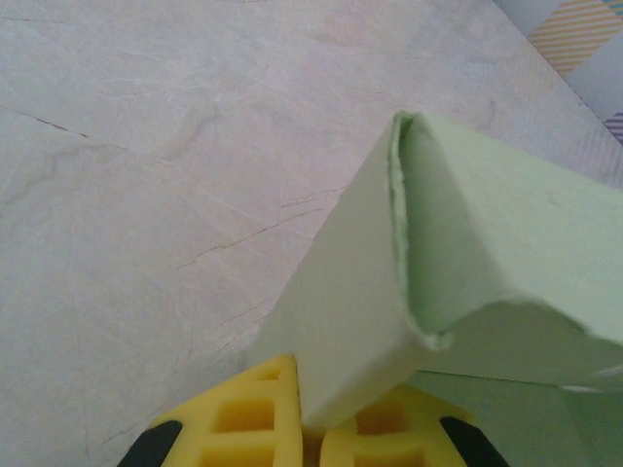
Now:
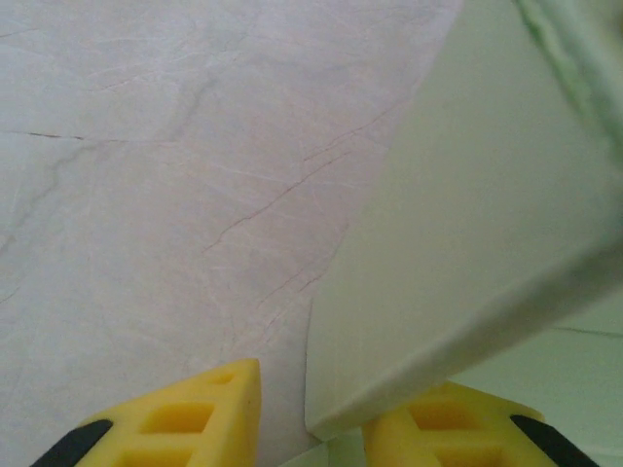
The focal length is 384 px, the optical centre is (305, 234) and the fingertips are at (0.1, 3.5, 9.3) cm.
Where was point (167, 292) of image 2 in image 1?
[138, 298]
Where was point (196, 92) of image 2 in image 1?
[199, 122]
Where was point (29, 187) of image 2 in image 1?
[26, 170]
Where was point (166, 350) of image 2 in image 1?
[127, 352]
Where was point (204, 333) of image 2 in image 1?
[164, 342]
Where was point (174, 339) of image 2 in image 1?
[136, 342]
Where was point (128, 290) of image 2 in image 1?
[101, 288]
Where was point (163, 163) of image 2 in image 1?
[157, 179]
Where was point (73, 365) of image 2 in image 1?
[34, 349]
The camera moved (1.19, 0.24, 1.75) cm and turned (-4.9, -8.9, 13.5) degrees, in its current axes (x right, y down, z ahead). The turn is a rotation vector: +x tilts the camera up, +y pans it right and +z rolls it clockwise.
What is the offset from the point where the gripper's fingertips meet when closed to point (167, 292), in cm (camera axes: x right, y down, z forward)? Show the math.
Same point in image 1: (138, 298)
Lens distortion: small
With the camera's turn undone = (138, 298) rotated by (4.9, 8.9, -13.5) degrees = (220, 291)
Disparity in x = 220 − 167 = 53 px
Pixels from centre = 220 − 305 = -85 px
Depth = (focal length × move right − pixels from centre × move ahead) / disparity = (384 × 1.19 − (-85) × 1.75) / 53 = (456.96 − (-148.75)) / 53 = 605.71 / 53 = 11.4 cm
Right of the camera = (x − centre x) × depth / focal length = (167 − 305) × 11.4 / 384 = -4.1 cm
Down from the camera = (y − centre y) × depth / focal length = (292 − 234) × 11.4 / 384 = 1.7 cm
Offset = (right, down, depth) − fingertips = (-4.1, 1.7, 11.4) − (0.1, 3.5, 9.3) = (-4.2, -1.8, 2.1) cm
Between the fingers? no
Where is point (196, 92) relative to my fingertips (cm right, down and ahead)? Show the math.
Same point in image 1: (199, 122)
Lens distortion: small
With the camera's turn undone = (199, 122) rotated by (4.9, 8.9, -13.5) degrees = (232, 111)
Disparity in x = 232 − 196 = 36 px
Pixels from centre = 232 − 305 = -73 px
Depth = (focal length × move right − pixels from centre × move ahead) / disparity = (384 × 1.19 − (-73) × 1.75) / 36 = (456.96 − (-127.75)) / 36 = 584.71 / 36 = 16.2 cm
Right of the camera = (x − centre x) × depth / focal length = (196 − 305) × 16.2 / 384 = -4.6 cm
Down from the camera = (y − centre y) × depth / focal length = (92 − 234) × 16.2 / 384 = -6.0 cm
Offset = (right, down, depth) − fingertips = (-4.6, -6.0, 16.2) − (0.1, 3.5, 9.3) = (-4.7, -9.5, 6.9) cm
Between the fingers? no
